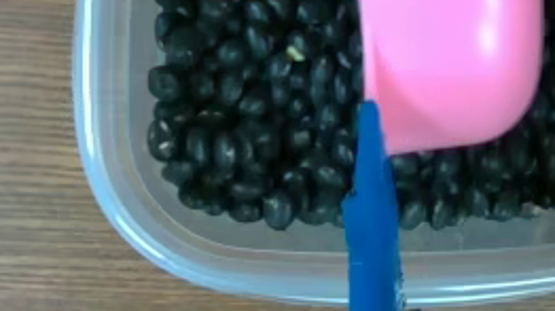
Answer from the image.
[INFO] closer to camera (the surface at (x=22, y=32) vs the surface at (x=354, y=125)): The surface at (x=354, y=125)
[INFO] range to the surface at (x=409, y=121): 12.9 centimeters
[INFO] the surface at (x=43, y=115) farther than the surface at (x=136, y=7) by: 5.7 centimeters
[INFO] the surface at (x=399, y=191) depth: 20.2 centimeters
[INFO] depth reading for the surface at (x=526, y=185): 20.7 centimeters
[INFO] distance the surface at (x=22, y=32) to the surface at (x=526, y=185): 16.7 centimeters
